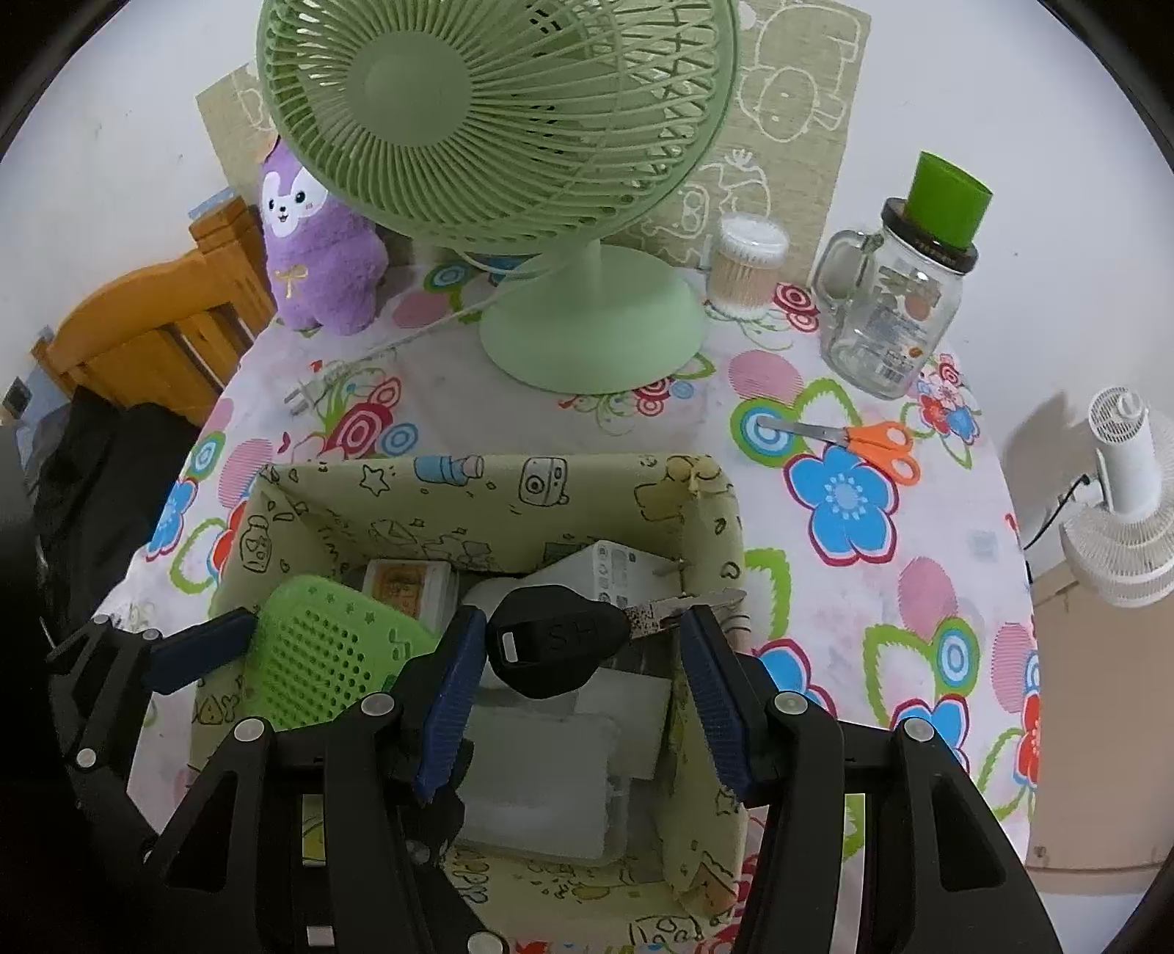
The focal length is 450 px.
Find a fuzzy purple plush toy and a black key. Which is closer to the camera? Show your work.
Fuzzy purple plush toy: pixel (328, 256), depth ~ 28.9 cm
Black key: pixel (548, 637), depth ~ 11.8 cm
Compare the depths: 11.8 < 28.9
Closer: black key
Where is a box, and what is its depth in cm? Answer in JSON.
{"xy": [486, 514], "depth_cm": 17.3}
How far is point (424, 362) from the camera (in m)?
0.326
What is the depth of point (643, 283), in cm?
32.1
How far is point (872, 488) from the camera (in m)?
0.256
